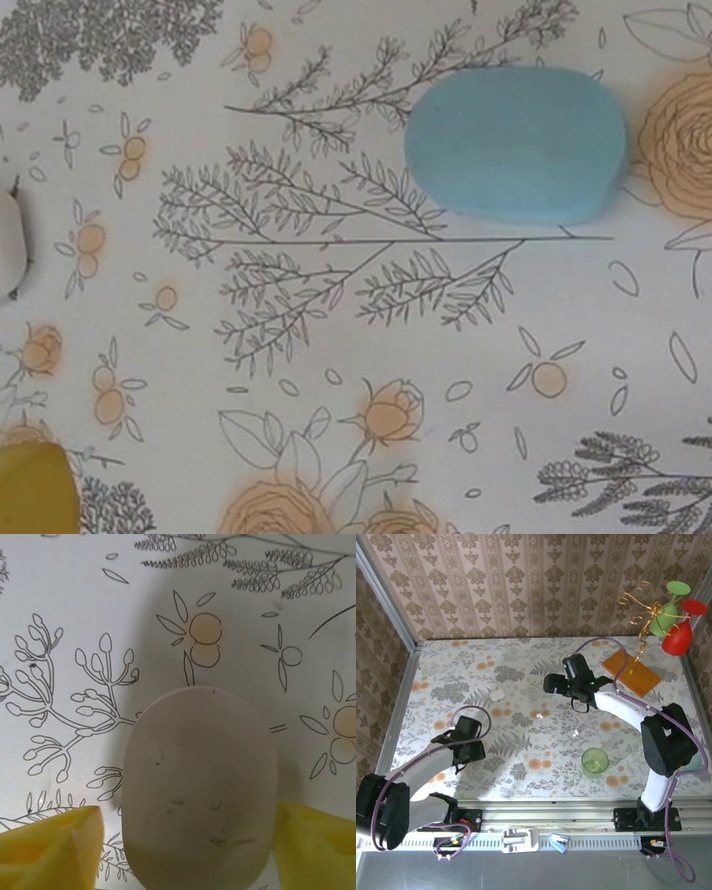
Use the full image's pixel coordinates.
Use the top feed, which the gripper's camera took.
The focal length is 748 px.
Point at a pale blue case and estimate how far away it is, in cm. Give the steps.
Position in the image: (516, 143)
Edge pixels: (405, 144), (629, 144)
Span in pixels = 629 − 405 = 224 px
Real span ≈ 5.9 cm
Distance = focal length × real span / span in pixels = 748 × 5.9 / 224 = 19.7 cm
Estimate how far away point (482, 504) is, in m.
0.202
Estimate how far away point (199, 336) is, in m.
0.248
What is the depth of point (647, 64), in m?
0.209
